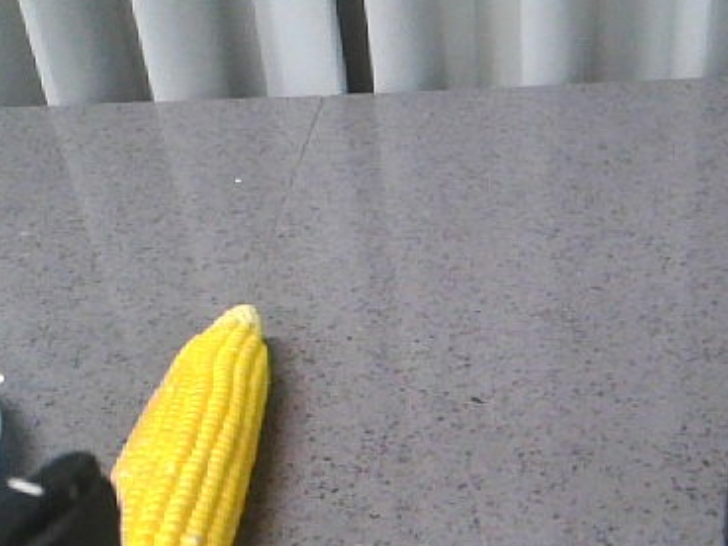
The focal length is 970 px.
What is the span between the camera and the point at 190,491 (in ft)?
1.138

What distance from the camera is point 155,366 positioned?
0.481m

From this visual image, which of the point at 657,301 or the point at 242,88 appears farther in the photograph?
the point at 242,88

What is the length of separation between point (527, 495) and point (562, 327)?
0.112 m

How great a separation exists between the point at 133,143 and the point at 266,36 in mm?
137

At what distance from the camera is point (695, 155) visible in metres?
0.608

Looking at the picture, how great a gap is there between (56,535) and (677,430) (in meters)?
0.349

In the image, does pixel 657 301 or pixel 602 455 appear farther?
pixel 657 301

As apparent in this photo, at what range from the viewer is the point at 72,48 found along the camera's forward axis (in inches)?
30.31

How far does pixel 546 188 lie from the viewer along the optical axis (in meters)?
0.593

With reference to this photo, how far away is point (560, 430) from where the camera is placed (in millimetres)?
413

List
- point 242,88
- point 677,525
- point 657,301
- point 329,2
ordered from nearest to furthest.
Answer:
point 677,525, point 657,301, point 329,2, point 242,88

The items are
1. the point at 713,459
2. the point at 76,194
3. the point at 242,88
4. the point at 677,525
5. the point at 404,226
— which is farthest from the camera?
the point at 242,88

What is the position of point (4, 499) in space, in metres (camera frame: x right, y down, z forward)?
(-0.037, 0.023, 0.103)

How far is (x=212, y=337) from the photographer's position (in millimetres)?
431

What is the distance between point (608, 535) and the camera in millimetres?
364

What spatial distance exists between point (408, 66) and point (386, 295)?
293 millimetres

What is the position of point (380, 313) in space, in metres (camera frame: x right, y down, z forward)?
(0.009, 0.021, 0.499)

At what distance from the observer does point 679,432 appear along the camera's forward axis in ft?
1.326

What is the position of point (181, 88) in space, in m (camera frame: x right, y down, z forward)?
(-0.145, -0.147, 0.780)

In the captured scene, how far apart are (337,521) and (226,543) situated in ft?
0.170

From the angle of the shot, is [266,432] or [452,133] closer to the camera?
[266,432]

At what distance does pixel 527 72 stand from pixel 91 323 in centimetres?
38.6
